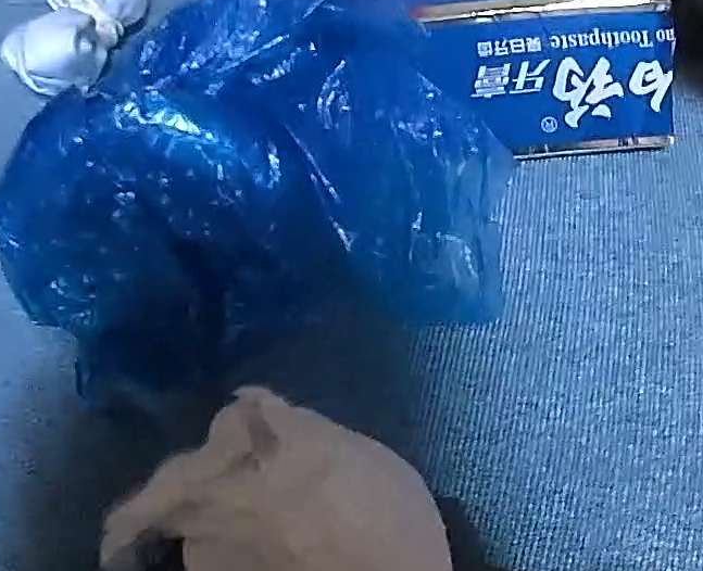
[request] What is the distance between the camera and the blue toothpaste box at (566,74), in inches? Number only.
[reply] 6.2
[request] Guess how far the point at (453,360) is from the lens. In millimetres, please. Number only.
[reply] 137
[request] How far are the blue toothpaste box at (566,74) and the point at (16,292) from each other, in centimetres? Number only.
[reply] 13.9
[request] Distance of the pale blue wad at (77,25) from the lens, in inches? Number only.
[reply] 8.2
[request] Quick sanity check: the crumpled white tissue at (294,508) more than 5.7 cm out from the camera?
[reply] yep
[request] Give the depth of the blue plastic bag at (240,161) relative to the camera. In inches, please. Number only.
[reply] 4.3
